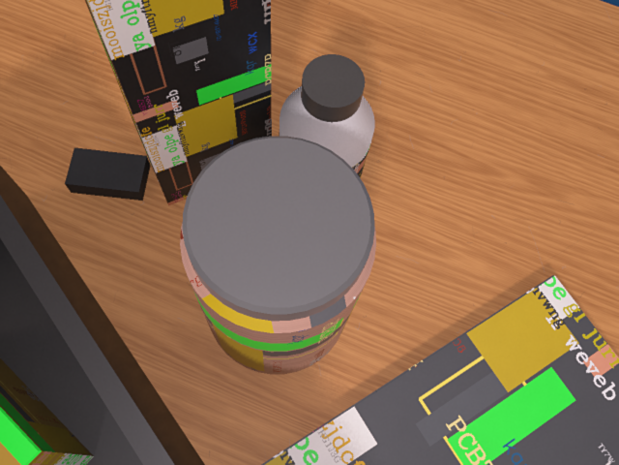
**Question:** how far away is pixel x=545, y=286 from the camera in this shot
Answer in a sentence.
**Answer:** Judging by eye, pixel x=545, y=286 is 37.2 cm from the camera.

**Question:** From this vantage point, how far off is pixel x=318, y=168? Answer in a sentence.
**Answer:** The distance from the camera to pixel x=318, y=168 is 25.5 cm.

**Question:** Please report the distance between the lens and the jar at x=278, y=250. Answer in a sentence.
**Answer:** In camera coordinates, the jar at x=278, y=250 has a depth of 24.1 cm.

**Question:** whats closer to the camera pixel x=311, y=128 or the block at x=107, y=173
Answer in a sentence.
**Answer:** Of pixel x=311, y=128 and the block at x=107, y=173, the camera is closer to pixel x=311, y=128.

